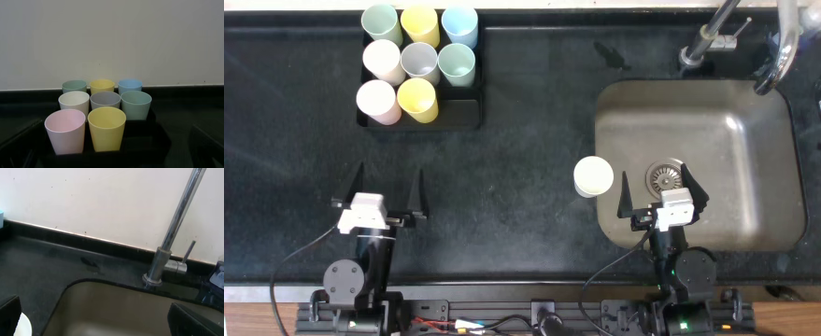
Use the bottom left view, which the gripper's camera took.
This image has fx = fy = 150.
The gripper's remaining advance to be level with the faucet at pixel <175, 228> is 27 centimeters.
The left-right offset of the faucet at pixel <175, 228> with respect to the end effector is 18 centimeters right.
